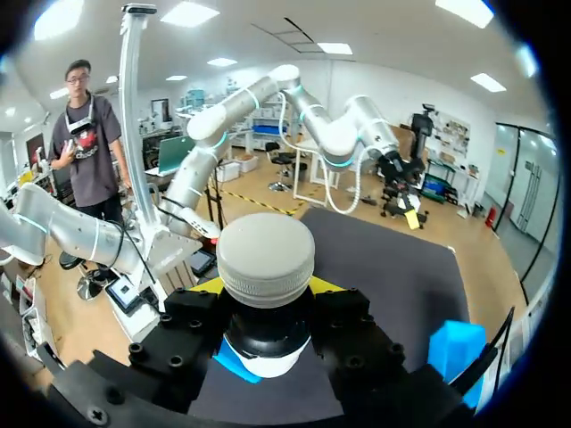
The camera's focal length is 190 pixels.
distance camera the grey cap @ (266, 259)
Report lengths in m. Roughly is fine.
0.08 m
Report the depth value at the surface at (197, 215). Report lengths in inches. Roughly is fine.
22 in
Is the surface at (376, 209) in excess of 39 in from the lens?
yes
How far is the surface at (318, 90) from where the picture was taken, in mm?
3743 mm
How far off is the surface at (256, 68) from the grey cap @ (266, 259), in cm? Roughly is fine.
542 cm
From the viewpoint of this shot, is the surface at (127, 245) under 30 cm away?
no
